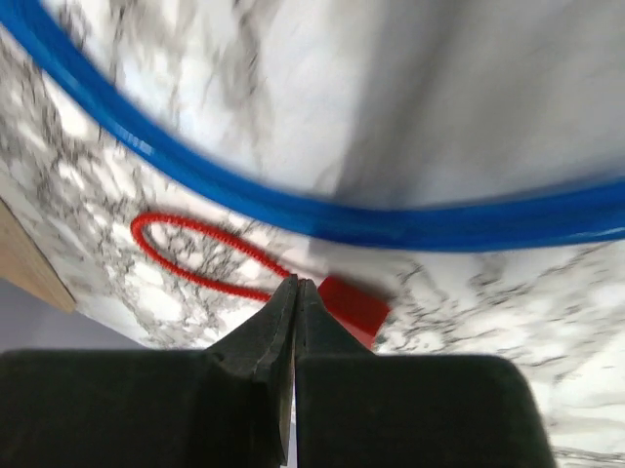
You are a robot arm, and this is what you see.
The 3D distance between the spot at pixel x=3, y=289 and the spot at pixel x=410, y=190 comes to 0.61 m.
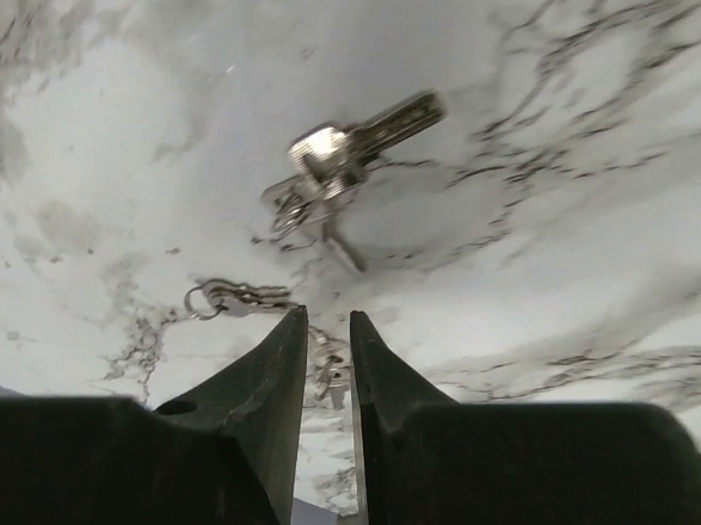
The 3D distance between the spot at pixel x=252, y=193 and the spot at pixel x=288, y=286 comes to 0.04 m.
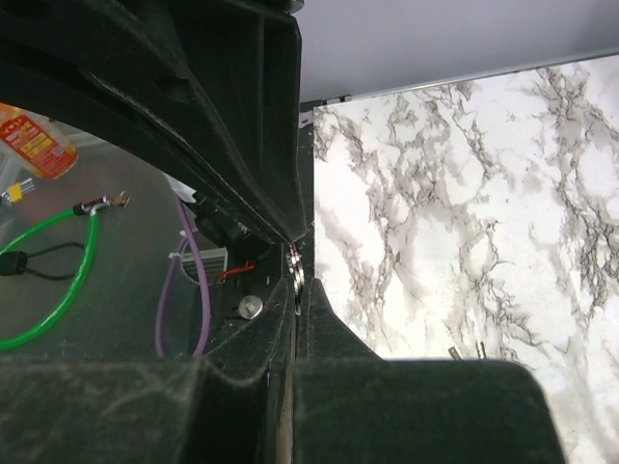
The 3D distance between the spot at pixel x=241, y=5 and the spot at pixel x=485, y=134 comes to 0.50 m.
